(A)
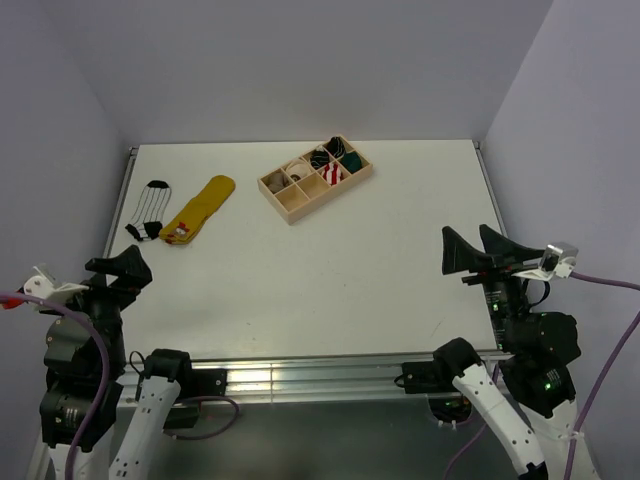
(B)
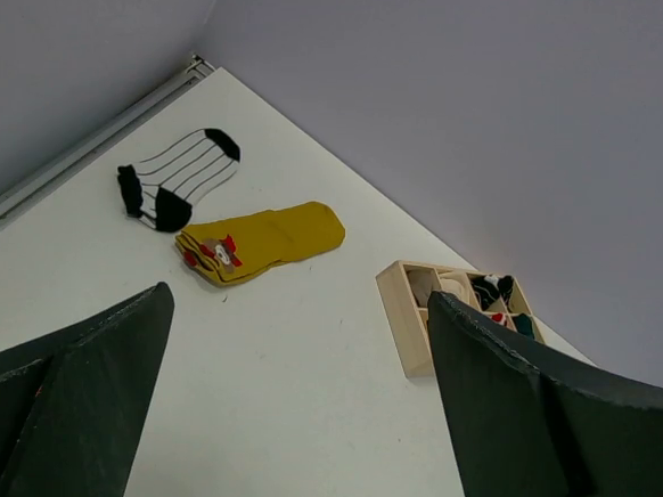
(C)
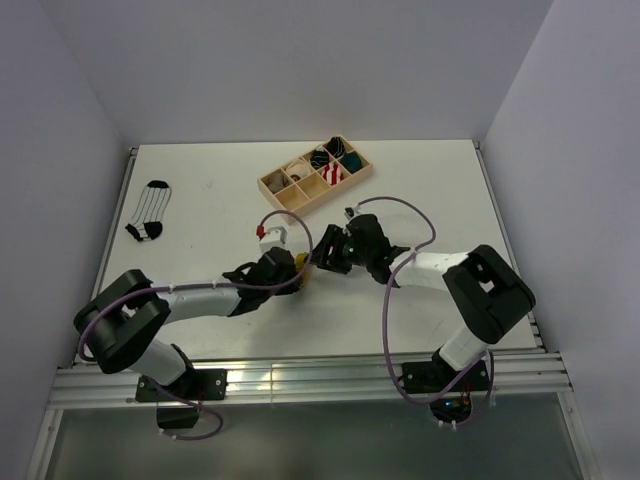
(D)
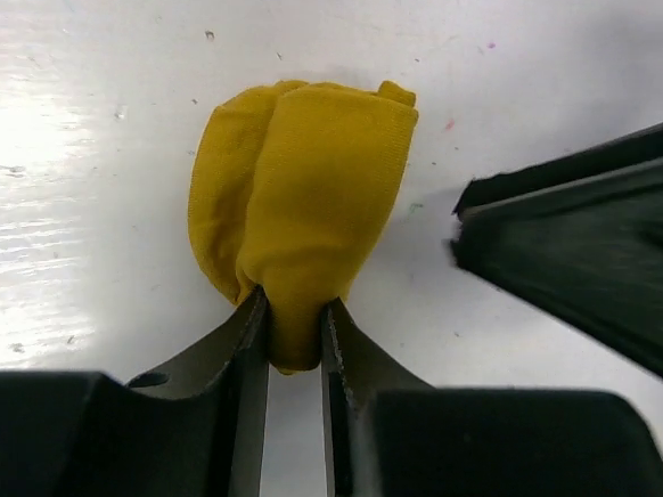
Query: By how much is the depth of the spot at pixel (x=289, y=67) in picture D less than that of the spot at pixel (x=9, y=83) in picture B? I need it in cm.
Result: 20.7 centimeters.
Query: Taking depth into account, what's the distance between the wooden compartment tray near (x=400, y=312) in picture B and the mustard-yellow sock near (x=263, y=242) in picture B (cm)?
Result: Around 22.2 centimeters.
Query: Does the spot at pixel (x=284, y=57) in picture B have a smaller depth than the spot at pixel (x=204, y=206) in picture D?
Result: Nope.
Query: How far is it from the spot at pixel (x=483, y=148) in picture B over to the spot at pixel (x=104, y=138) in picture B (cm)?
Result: Around 56.2 centimeters.
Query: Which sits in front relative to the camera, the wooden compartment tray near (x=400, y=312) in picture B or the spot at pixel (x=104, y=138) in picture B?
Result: The spot at pixel (x=104, y=138) in picture B.
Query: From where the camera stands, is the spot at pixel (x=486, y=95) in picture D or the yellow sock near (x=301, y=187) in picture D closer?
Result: The yellow sock near (x=301, y=187) in picture D.
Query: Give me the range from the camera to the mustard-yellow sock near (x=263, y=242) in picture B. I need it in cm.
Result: Around 58.8 centimeters.
